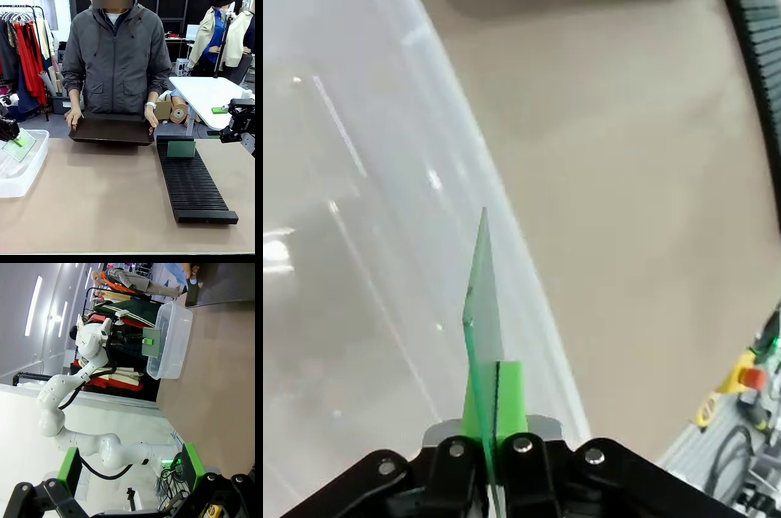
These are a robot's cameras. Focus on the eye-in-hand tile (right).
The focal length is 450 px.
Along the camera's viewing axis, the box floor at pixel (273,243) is 22.9 centimeters out.
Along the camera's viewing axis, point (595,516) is 10.0 centimeters out.
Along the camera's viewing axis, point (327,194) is 24.5 centimeters out.
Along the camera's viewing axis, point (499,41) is 30.3 centimeters out.
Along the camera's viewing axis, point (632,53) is 38.6 centimeters out.
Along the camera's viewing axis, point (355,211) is 25.6 centimeters out.
